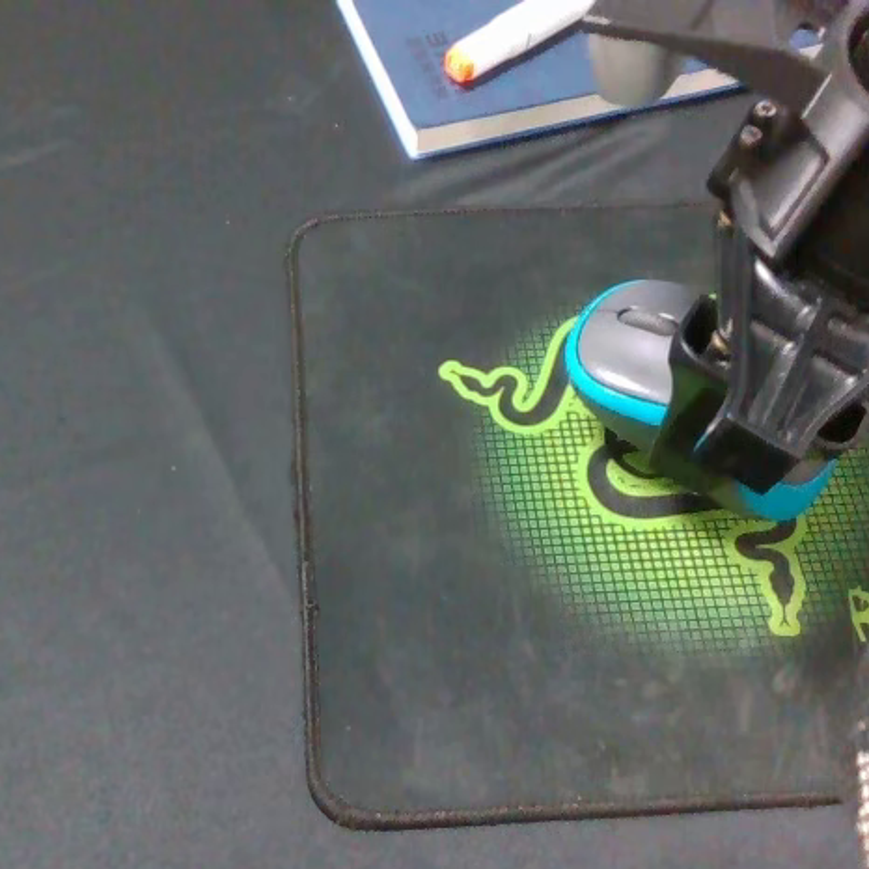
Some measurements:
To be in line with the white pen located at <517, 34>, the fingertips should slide 8 centimetres right.
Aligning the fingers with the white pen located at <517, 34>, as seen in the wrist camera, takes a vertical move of 5 centimetres up.
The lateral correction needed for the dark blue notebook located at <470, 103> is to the right.
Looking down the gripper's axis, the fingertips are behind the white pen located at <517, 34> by 42 centimetres.
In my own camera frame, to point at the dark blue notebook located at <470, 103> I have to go up.
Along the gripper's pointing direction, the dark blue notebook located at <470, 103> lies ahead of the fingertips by 40 centimetres.
